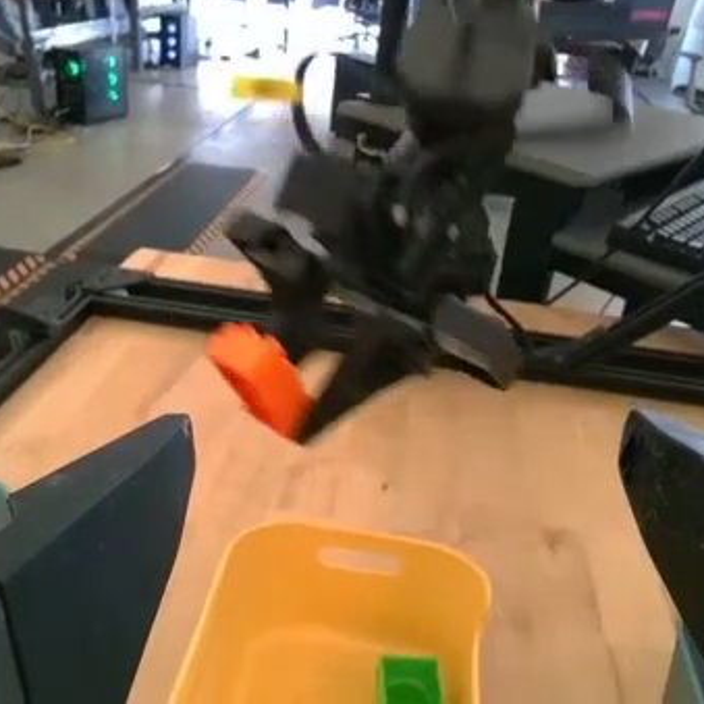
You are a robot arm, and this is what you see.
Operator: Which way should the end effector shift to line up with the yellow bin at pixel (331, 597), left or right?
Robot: left
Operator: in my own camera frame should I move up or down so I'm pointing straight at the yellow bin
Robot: down
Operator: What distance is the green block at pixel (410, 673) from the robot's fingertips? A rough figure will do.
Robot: 11 inches
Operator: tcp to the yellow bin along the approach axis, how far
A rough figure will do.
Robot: 9 inches
